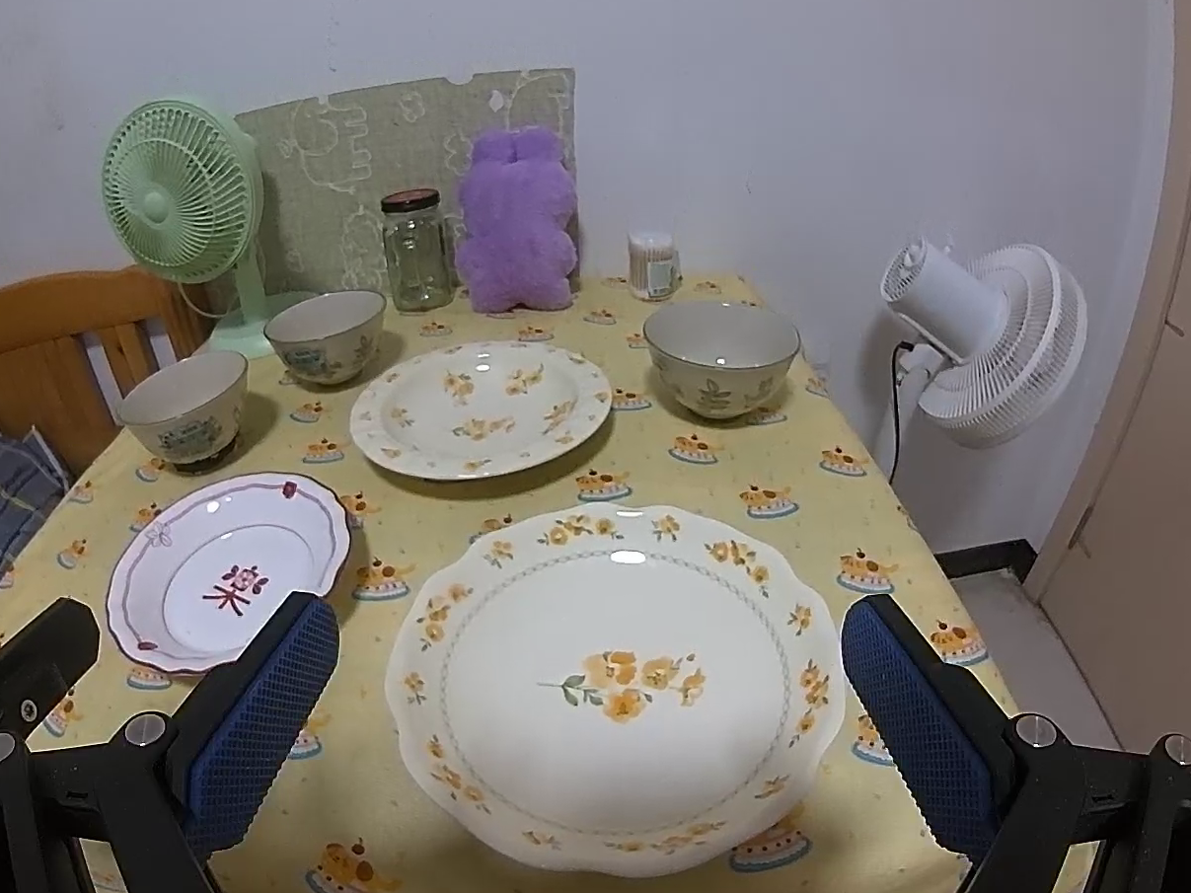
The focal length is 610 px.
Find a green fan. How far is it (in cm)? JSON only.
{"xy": [179, 175], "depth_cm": 46.8}
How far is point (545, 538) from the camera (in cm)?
34.2
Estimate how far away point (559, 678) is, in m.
0.28
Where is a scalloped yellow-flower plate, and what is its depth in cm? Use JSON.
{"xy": [618, 691], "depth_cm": 27.9}
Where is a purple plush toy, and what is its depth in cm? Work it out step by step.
Location: (519, 196)
Endpoints: (463, 220), (569, 219)
Size in pixels = √((569 - 463)² + (220 - 219)²) = 106 px
Real size ≈ 12.3 cm
Distance = focal length · real size / size in pixels = 610 · 12.3 / 106 = 70.8 cm
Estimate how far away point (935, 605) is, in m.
0.31
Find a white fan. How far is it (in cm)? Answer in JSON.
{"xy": [1001, 322], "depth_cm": 61.9}
